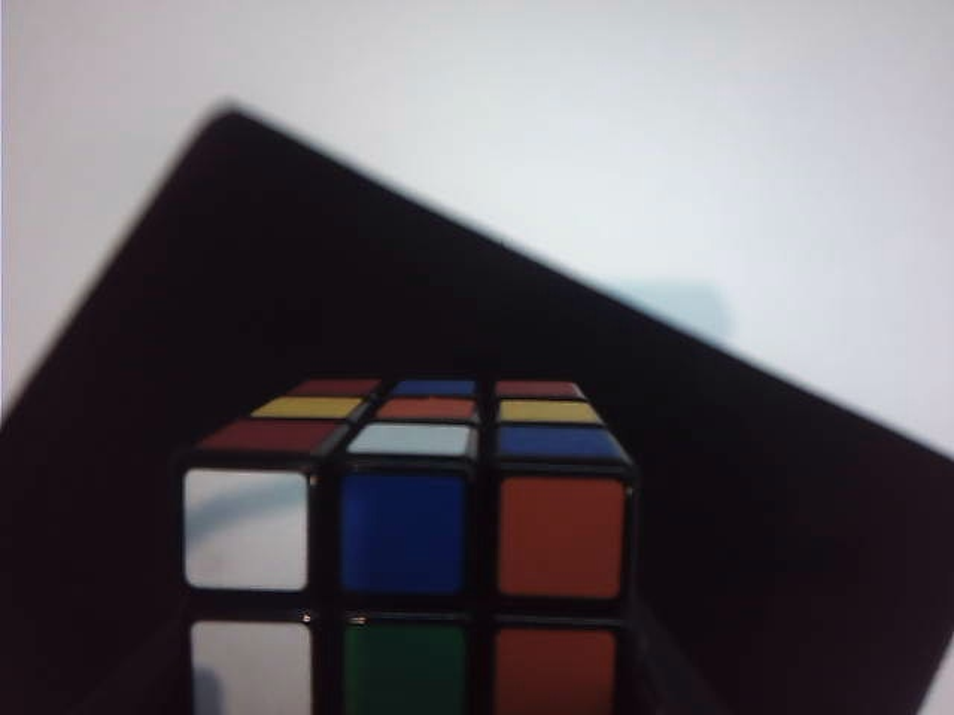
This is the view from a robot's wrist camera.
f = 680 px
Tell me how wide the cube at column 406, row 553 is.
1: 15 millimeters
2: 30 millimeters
1
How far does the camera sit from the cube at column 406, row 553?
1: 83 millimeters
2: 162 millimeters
1
